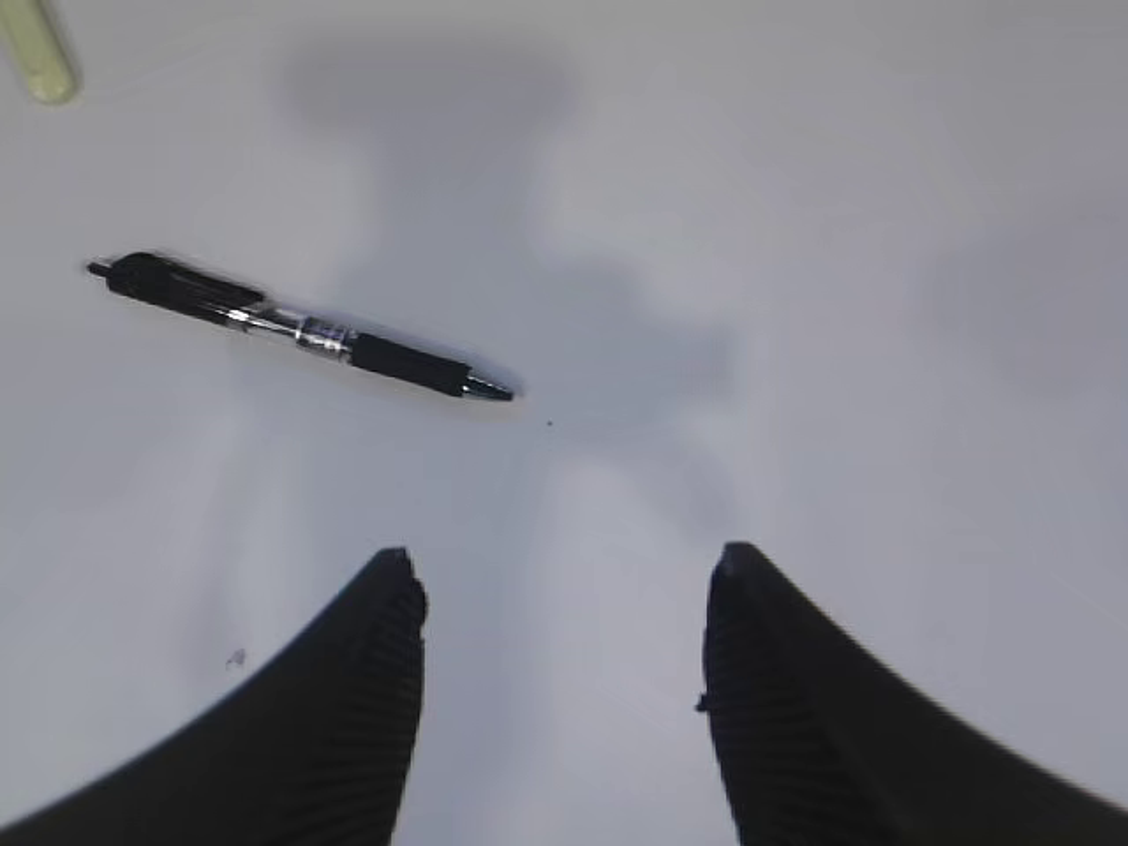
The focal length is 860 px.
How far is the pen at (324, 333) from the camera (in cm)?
29.5
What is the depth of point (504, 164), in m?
0.29
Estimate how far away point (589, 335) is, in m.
0.29
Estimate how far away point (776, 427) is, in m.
0.28
